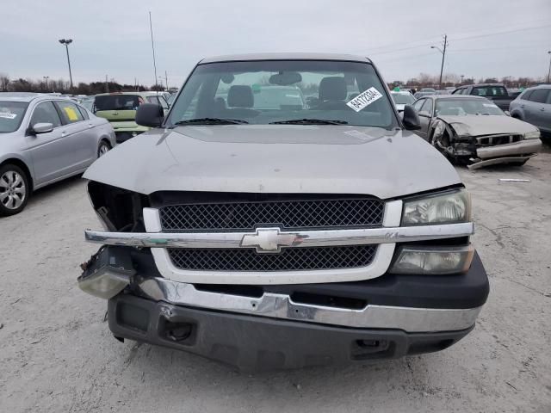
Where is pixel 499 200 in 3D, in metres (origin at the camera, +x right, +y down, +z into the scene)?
(3.50, -0.10, 6.70)

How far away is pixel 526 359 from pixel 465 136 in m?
6.99

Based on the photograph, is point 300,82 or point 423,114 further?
point 423,114

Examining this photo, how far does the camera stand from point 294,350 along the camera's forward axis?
6.59ft

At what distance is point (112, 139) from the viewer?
9.24m

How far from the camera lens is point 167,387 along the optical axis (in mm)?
2459

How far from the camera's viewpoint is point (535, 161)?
1037cm

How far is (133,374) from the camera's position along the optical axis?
257 centimetres

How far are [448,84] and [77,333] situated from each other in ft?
256

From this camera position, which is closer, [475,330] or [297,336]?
[297,336]

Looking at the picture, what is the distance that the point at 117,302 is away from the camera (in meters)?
2.18

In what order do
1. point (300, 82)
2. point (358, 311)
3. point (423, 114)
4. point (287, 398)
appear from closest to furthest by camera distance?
point (358, 311) < point (287, 398) < point (300, 82) < point (423, 114)

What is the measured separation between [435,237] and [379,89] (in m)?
1.80

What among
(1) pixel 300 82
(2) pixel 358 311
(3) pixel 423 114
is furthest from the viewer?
(3) pixel 423 114

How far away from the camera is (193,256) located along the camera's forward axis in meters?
2.11

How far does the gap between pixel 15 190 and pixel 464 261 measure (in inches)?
245

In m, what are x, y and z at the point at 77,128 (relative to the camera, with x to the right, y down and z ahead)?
(-3.64, -1.43, 7.88)

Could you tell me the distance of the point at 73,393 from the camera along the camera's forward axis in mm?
2416

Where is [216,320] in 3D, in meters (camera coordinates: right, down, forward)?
(-0.27, 0.53, 1.99)

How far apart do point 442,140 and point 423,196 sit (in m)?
8.19

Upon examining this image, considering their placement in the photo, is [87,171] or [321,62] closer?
[87,171]

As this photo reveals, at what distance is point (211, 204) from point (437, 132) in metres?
8.72

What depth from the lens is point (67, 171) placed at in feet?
24.6
